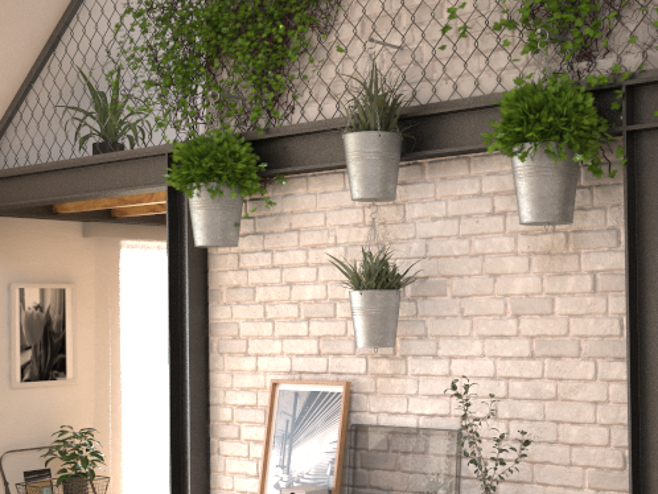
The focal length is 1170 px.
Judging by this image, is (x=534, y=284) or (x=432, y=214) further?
(x=432, y=214)

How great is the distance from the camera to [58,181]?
227 inches

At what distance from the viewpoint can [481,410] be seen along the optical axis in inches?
159

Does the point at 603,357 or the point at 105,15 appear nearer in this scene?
the point at 603,357

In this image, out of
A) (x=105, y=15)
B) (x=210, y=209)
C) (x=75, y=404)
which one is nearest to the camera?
(x=210, y=209)

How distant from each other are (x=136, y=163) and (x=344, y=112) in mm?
1236

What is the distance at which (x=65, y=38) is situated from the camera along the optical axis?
19.4 ft

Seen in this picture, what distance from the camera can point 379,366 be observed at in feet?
14.4

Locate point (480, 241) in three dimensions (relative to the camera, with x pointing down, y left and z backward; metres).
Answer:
(-0.02, -0.53, -4.07)

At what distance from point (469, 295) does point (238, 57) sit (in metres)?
1.43

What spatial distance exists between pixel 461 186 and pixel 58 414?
3556 millimetres

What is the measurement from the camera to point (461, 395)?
3920mm

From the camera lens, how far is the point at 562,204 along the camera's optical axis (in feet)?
11.8

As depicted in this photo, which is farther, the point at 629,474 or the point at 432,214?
the point at 432,214

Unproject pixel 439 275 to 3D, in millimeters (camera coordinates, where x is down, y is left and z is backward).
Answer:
(102, -397, -4199)

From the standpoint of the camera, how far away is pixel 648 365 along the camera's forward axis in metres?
3.56

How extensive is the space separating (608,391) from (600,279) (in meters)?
0.37

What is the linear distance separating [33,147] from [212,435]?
217 centimetres

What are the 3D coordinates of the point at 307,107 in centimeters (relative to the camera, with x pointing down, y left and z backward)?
(-55, 8, -466)

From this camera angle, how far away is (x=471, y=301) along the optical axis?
4.09m

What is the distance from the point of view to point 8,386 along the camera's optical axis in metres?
6.63

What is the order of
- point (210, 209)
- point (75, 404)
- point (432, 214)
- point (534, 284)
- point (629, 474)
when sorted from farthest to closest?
point (75, 404), point (210, 209), point (432, 214), point (534, 284), point (629, 474)

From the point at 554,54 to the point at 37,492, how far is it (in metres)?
4.03
